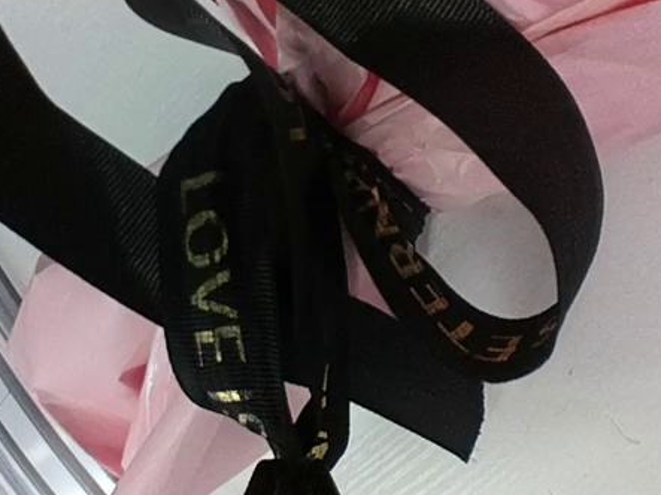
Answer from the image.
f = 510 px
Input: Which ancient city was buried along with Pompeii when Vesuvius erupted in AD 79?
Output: Herculaneum
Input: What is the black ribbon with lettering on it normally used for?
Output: Tying and decorating gifts or bouquets
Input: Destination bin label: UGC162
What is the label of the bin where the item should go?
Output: The item should go in the bin labelled UGC162.
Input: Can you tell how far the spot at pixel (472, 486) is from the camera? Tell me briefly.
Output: 15.9 centimeters, roughly.
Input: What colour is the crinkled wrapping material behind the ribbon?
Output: The wrapping material is pink.
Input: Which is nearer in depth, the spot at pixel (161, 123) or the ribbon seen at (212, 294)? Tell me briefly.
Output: The ribbon seen at (212, 294).
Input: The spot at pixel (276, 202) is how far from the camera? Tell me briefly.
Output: About 8.5 centimeters from the camera.
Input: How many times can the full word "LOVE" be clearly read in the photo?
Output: Just once
